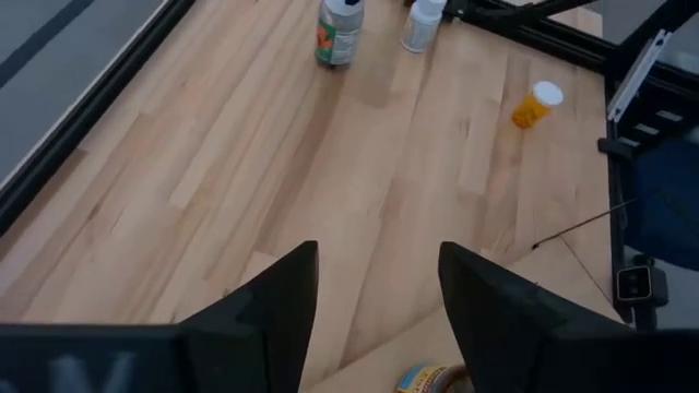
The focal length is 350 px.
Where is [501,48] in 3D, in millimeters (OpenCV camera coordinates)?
(277, -280, 650)

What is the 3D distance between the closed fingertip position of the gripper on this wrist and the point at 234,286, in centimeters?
33.0

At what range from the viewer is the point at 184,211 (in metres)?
0.421

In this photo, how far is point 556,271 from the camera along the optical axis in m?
0.427

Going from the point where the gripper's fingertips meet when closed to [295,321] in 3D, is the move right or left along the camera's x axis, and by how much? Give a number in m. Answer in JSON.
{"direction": "left", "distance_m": 0.022}

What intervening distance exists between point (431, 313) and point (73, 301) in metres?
0.389

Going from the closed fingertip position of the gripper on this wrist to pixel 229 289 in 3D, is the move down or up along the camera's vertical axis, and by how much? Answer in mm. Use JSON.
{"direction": "down", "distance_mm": 82}

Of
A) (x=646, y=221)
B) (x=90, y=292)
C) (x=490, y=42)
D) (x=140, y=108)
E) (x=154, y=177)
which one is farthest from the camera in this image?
(x=646, y=221)

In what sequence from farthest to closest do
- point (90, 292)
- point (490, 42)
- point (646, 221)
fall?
1. point (646, 221)
2. point (490, 42)
3. point (90, 292)

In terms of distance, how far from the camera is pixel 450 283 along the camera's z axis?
98mm

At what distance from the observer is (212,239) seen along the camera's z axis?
0.413 m

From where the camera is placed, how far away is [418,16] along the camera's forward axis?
0.548 meters

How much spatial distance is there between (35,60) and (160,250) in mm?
1636

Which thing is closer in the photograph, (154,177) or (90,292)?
(90,292)

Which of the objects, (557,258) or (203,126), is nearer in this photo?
(557,258)

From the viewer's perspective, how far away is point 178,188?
16.95 inches

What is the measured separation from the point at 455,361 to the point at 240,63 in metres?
0.488

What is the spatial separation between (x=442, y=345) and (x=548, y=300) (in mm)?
330

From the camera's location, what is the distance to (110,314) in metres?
0.363

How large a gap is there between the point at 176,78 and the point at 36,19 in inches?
64.64

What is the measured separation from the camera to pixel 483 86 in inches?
23.58

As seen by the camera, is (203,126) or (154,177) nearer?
(154,177)

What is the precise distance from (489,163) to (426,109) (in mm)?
127

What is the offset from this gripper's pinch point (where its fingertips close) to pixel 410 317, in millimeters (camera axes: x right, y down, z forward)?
(59, 120, 308)

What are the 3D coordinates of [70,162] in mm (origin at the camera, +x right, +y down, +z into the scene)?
(-338, -45, 420)

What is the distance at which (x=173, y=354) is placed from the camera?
1.36 inches

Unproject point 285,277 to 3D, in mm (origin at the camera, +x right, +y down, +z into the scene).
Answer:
(-15, 17, 78)
